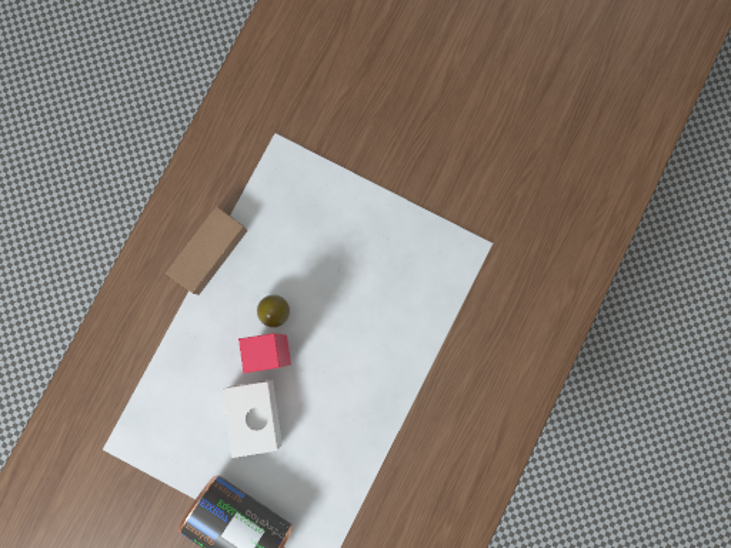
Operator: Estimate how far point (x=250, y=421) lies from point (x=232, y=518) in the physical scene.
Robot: 10.8 cm
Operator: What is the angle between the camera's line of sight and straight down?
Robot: 6°
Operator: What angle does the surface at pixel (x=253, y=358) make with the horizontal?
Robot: 0°
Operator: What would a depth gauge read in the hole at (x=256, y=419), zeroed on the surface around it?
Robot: 1.5 cm
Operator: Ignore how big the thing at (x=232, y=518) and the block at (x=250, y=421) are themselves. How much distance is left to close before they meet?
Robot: 2.8 cm
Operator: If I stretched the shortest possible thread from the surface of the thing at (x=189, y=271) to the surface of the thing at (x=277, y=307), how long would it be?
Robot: 6.8 cm
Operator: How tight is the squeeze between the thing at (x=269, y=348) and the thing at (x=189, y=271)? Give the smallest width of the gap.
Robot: 8.9 cm
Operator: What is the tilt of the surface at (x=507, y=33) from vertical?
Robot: 90°
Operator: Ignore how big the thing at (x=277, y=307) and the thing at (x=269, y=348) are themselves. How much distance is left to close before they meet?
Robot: 1.0 cm
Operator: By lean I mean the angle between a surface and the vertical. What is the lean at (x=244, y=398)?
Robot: 90°
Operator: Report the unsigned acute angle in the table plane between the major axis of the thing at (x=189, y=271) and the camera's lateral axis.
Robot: 54°
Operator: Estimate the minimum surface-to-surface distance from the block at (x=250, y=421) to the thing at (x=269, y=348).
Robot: 1.4 cm
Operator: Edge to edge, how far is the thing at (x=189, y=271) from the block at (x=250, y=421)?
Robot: 11.8 cm
